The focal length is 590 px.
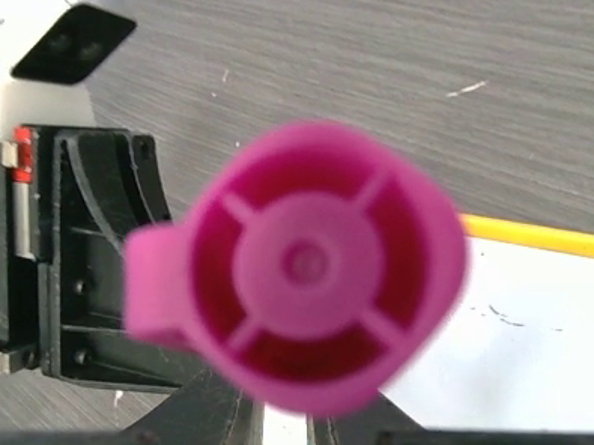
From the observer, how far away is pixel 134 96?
1.621 ft

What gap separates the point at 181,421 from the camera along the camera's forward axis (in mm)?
82

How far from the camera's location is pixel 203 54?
47.9 centimetres

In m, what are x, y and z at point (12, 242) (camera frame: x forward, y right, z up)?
(0.225, -0.109, -0.008)

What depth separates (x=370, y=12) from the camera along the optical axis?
0.422m

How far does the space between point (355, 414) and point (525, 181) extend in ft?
0.886

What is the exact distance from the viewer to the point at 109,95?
1.671 ft

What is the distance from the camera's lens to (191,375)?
230 millimetres

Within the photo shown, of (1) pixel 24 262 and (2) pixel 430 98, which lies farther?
(2) pixel 430 98

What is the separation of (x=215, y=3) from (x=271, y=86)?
0.379ft

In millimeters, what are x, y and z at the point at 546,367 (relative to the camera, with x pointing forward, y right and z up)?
(172, 74, -43)

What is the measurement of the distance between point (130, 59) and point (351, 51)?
8.26 inches

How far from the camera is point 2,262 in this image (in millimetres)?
223

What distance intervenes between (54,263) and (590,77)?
0.295 meters

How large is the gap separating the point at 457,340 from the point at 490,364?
1.2 cm

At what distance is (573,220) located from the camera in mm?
304

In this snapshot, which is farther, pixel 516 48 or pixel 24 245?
pixel 516 48

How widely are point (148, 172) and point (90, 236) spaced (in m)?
0.040

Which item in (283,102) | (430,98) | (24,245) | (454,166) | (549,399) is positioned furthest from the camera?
(283,102)

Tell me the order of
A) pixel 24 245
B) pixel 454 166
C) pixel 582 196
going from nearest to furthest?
pixel 24 245 < pixel 582 196 < pixel 454 166

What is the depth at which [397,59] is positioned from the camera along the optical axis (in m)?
0.396

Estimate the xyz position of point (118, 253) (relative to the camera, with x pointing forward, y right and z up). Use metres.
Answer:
(0.231, -0.070, -0.012)

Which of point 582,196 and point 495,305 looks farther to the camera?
point 582,196
